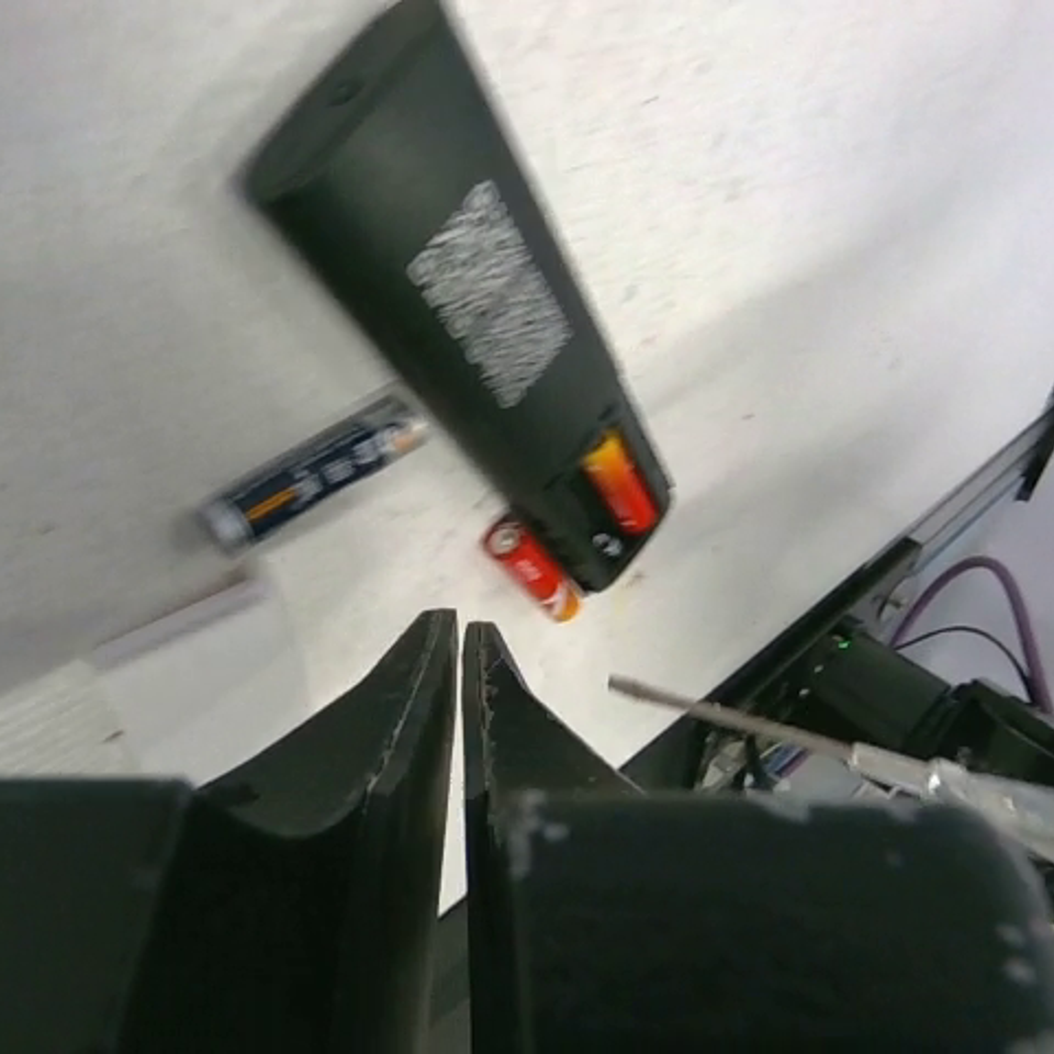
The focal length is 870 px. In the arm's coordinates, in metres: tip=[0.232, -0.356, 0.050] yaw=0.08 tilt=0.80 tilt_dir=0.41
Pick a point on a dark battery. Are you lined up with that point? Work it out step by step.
Dark battery: at (383, 429)
Spot straight below the gripper: (337, 543)
Error right in the image ≈ 0.009 m
Error up in the image ≈ 0.024 m
Image right, in the arm's axes = (cos(yaw), sin(yaw)) = (cos(0.08), sin(0.08)) = (0.997, 0.080)
Image up, in the arm's axes = (-sin(yaw), cos(yaw)) = (-0.080, 0.997)
Move = error right × image right + error up × image up = 0.009 × (0.997, 0.080) + 0.024 × (-0.080, 0.997) = (0.007, 0.025) m
Target = tip + move = (0.232, -0.356) + (0.007, 0.025) = (0.239, -0.331) m
Length of the move = √(0.007² + 0.025²) = 0.026 m
Lined up (within 0.02 m)? 0.026 ≥ 0.02, so no
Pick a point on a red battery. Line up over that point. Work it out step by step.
Red battery: at (508, 543)
Spot straight below the gripper: (337, 543)
Error right in the image ≈ 0.042 m
Error up in the image ≈ -0.020 m
Image right, in the arm's axes = (cos(yaw), sin(yaw)) = (cos(0.08), sin(0.08)) = (0.997, 0.080)
Image up, in the arm's axes = (-sin(yaw), cos(yaw)) = (-0.080, 0.997)
Move = error right × image right + error up × image up = 0.042 × (0.997, 0.080) + (-0.020) × (-0.080, 0.997) = (0.043, -0.017) m
Target = tip + move = (0.232, -0.356) + (0.043, -0.017) = (0.275, -0.373) m
Length of the move = √(0.043² + (-0.017)²) = 0.046 m
Lined up to begin with (within 0.02 m)? 0.046 ≥ 0.02, so no
